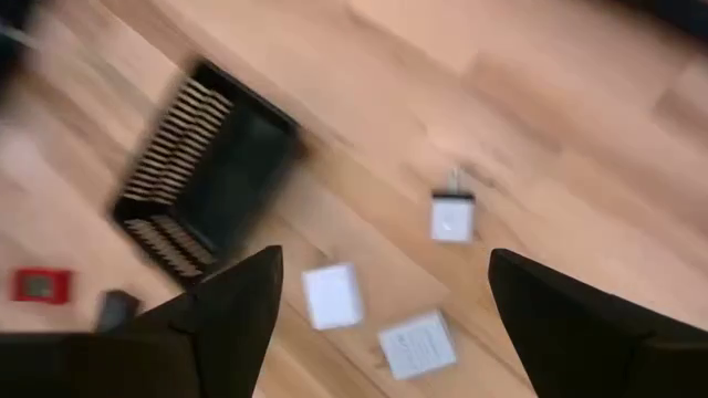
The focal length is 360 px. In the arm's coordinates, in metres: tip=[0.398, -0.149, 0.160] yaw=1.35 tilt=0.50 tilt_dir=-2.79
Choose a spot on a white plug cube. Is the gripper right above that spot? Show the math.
White plug cube: pixel (454, 205)
Going straight down, the gripper lands at: (430, 239)
Gap right in the picture ≈ 0.016 m
Gap up in the picture ≈ 0.023 m
Picture right, in the arm's axes = (cos(yaw), sin(yaw)) = (cos(1.35), sin(1.35)) = (0.219, 0.976)
Picture up, in the arm's axes = (-sin(yaw), cos(yaw)) = (-0.976, 0.219)
Move = gap right × picture right + gap up × picture up = 0.016 × (0.219, 0.976) + 0.023 × (-0.976, 0.219) = (-0.019, 0.021) m
Target = tip + move = (0.398, -0.149) + (-0.019, 0.021) = (0.379, -0.128) m
Distance to move = √((-0.019)² + 0.021²) = 0.028 m
Lined up (within 0.02 m)? 0.028 ≥ 0.02, so no
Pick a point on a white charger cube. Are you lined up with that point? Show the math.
White charger cube: pixel (335, 307)
Going straight down, the gripper lands at: (430, 239)
Gap right in the picture ≈ -0.066 m
Gap up in the picture ≈ -0.050 m
Picture right, in the arm's axes = (cos(yaw), sin(yaw)) = (cos(1.35), sin(1.35)) = (0.219, 0.976)
Picture up, in the arm's axes = (-sin(yaw), cos(yaw)) = (-0.976, 0.219)
Move = gap right × picture right + gap up × picture up = -0.066 × (0.219, 0.976) + (-0.050) × (-0.976, 0.219) = (0.034, -0.075) m
Target = tip + move = (0.398, -0.149) + (0.034, -0.075) = (0.432, -0.224) m
Distance to move = √(0.034² + (-0.075)²) = 0.082 m
Lined up (within 0.02 m)? 0.082 ≥ 0.02, so no
